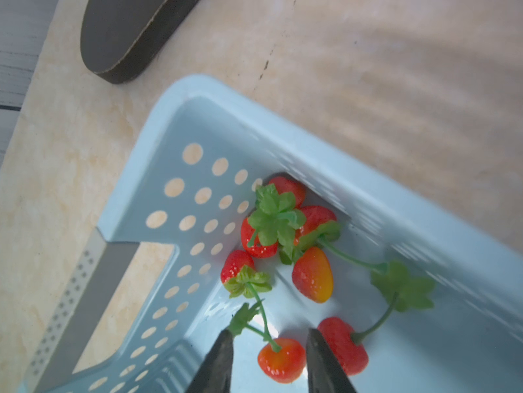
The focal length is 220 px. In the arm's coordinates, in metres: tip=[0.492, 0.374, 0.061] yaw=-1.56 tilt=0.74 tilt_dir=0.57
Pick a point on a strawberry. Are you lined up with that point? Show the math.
Strawberry: pixel (312, 277)
Spot straight below the gripper: (298, 308)
Gap right in the picture ≈ 0.014 m
Gap up in the picture ≈ 0.019 m
Picture right, in the arm's axes = (cos(yaw), sin(yaw)) = (cos(-1.56), sin(-1.56)) = (0.011, -1.000)
Picture up, in the arm's axes = (-sin(yaw), cos(yaw)) = (1.000, 0.011)
Move = gap right × picture right + gap up × picture up = 0.014 × (0.011, -1.000) + 0.019 × (1.000, 0.011) = (0.019, -0.014) m
New position = tip + move = (0.492, 0.374) + (0.019, -0.014) = (0.511, 0.360) m
Distance to move = √(0.019² + (-0.014)²) = 0.024 m
Lined up (within 0.02 m)? 0.024 ≥ 0.02, so no
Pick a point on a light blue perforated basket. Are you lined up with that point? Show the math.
Light blue perforated basket: pixel (502, 336)
Spot straight below the gripper: (298, 308)
Gap right in the picture ≈ 0.087 m
Gap up in the picture ≈ 0.000 m
Picture right, in the arm's axes = (cos(yaw), sin(yaw)) = (cos(-1.56), sin(-1.56)) = (0.011, -1.000)
Picture up, in the arm's axes = (-sin(yaw), cos(yaw)) = (1.000, 0.011)
Move = gap right × picture right + gap up × picture up = 0.087 × (0.011, -1.000) + 0.000 × (1.000, 0.011) = (0.001, -0.087) m
New position = tip + move = (0.492, 0.374) + (0.001, -0.087) = (0.493, 0.287) m
Distance to move = √(0.001² + (-0.087)²) = 0.087 m
Lined up (within 0.02 m)? 0.087 ≥ 0.02, so no
